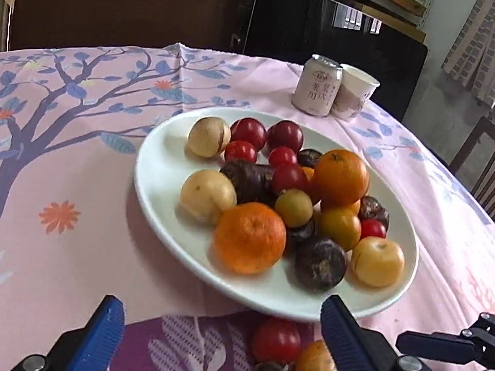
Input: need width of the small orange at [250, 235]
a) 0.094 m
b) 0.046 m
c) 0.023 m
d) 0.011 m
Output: b
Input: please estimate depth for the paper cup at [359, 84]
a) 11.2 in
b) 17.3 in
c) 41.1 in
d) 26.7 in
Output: b
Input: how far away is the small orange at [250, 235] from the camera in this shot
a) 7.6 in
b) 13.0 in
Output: a
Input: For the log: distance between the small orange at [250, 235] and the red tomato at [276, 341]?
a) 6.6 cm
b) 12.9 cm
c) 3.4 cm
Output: a
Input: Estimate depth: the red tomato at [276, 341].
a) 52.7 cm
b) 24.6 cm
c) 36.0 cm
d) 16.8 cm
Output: d
